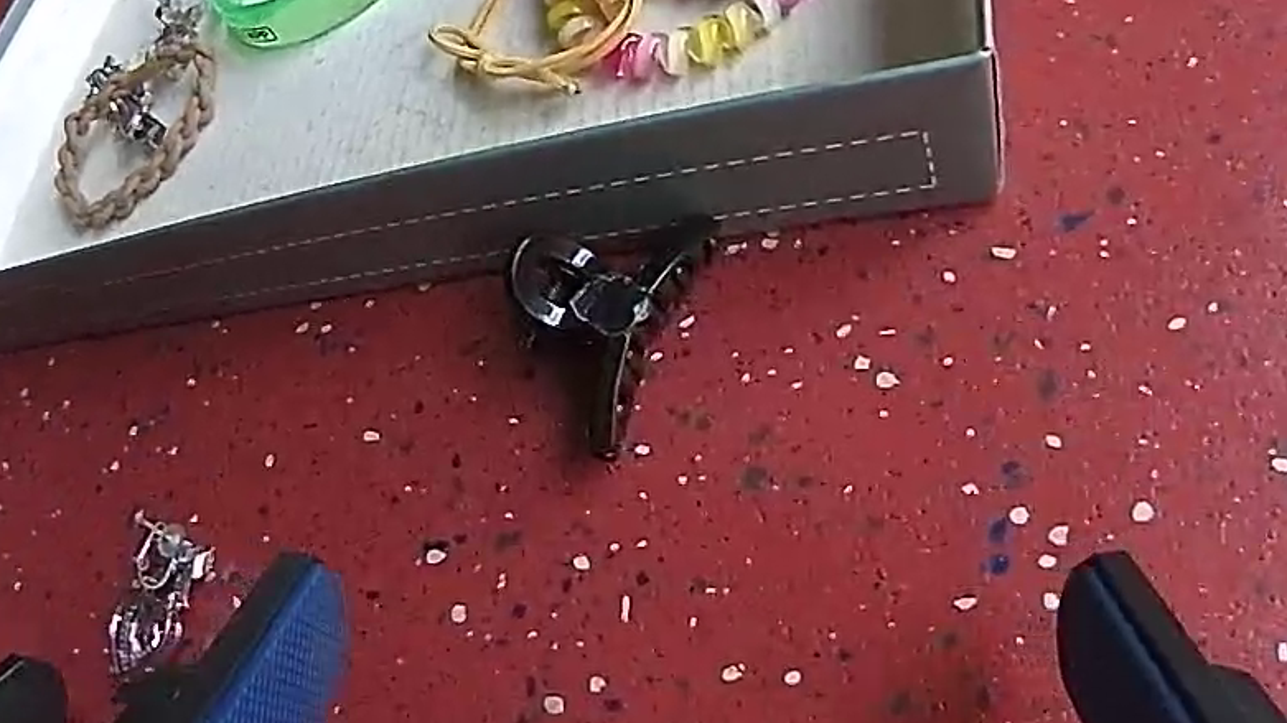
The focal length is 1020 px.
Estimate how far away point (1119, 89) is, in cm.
17.1
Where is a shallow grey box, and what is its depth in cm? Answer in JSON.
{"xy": [289, 218], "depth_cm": 17.4}
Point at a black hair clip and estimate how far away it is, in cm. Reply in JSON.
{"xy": [562, 284], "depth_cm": 16.8}
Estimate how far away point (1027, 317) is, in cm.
15.5
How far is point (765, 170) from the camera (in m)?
0.160
